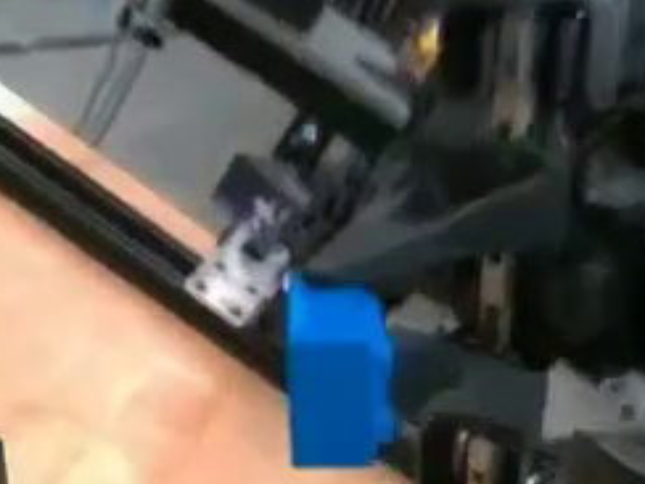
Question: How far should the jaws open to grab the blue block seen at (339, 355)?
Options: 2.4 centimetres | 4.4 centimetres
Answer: 2.4 centimetres

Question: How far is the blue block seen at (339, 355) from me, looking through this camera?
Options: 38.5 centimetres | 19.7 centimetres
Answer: 19.7 centimetres

